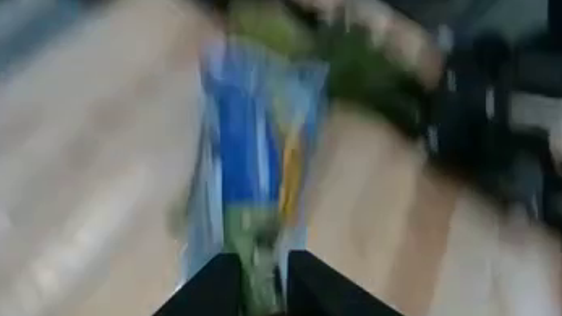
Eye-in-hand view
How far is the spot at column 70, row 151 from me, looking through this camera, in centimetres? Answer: 34.5
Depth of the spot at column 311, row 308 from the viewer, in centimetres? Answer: 8.4
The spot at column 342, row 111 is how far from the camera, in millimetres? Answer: 501
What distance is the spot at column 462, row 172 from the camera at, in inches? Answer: 20.3
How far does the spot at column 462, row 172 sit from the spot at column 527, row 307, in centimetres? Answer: 13.2
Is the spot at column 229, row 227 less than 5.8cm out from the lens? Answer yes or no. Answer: No
